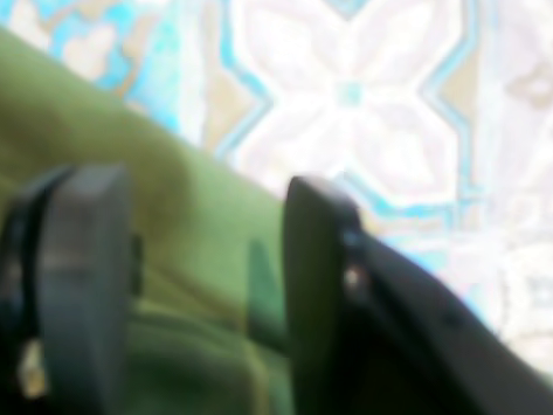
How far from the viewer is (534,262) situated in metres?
0.199

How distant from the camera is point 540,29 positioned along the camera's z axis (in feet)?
0.648

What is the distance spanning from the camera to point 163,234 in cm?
15.9

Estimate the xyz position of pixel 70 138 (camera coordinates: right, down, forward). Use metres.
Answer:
(-0.051, -0.017, 0.154)

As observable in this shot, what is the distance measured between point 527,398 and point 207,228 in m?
0.103

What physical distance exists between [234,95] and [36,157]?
0.057 meters

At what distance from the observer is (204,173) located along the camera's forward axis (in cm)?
17.0

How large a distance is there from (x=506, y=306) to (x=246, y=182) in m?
0.087

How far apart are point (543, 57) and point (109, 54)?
123mm

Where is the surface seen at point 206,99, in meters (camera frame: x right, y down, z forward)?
(-0.020, -0.029, 0.177)

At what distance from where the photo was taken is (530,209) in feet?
0.650

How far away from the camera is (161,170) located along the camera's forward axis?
0.542ft

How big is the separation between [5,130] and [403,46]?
4.36 inches

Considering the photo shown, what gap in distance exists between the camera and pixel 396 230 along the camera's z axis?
7.44 inches

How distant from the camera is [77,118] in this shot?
0.514ft

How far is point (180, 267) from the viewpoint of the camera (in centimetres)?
16.0

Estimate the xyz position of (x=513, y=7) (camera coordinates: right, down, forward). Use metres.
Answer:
(0.066, -0.056, 0.196)

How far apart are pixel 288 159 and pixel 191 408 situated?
0.073m
